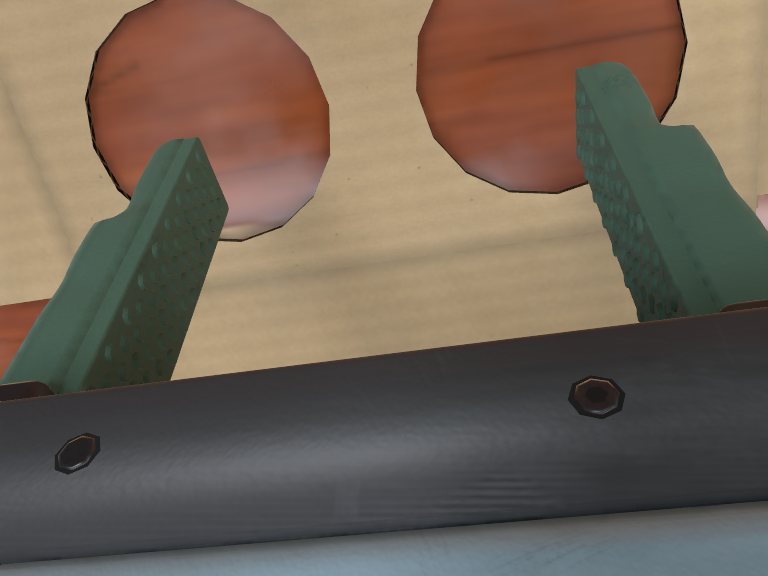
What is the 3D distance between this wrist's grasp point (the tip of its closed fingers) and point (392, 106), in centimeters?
4.6

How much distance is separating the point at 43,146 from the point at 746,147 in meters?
0.205

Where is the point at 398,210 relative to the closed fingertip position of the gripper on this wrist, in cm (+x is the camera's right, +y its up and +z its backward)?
(0.3, -0.9, -5.4)

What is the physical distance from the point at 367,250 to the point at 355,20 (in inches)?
2.63

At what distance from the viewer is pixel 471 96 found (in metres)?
0.190

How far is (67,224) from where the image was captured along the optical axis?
21.3cm

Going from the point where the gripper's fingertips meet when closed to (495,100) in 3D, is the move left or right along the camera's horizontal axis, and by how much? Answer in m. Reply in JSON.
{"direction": "right", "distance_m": 0.031}

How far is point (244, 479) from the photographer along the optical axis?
2.39 inches

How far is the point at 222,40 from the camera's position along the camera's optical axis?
0.188 meters

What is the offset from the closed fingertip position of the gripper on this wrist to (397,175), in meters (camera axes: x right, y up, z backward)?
(0.003, 0.001, -0.050)

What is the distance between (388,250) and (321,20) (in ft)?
0.227

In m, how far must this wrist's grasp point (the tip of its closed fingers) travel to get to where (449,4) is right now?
0.057

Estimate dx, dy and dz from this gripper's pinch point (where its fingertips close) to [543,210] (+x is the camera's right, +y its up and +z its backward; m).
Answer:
(0.047, -0.009, -0.051)

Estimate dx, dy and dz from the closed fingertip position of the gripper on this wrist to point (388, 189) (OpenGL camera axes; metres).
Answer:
(0.000, -0.003, -0.052)

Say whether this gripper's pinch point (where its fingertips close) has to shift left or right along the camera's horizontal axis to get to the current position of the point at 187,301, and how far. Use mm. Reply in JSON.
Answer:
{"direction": "left", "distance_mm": 39}

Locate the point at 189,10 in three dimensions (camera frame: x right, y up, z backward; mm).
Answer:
(-54, 77, -186)

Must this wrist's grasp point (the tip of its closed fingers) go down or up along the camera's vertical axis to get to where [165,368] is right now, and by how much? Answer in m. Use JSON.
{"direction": "down", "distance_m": 0.046}

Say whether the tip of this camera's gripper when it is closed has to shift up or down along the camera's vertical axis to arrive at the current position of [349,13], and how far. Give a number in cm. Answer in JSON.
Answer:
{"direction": "up", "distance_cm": 4.2}

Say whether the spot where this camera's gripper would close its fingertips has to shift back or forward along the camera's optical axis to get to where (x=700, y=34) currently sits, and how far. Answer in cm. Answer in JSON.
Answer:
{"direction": "forward", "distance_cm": 2.8}

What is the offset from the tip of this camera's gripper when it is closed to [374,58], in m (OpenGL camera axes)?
(-0.004, 0.031, -0.036)
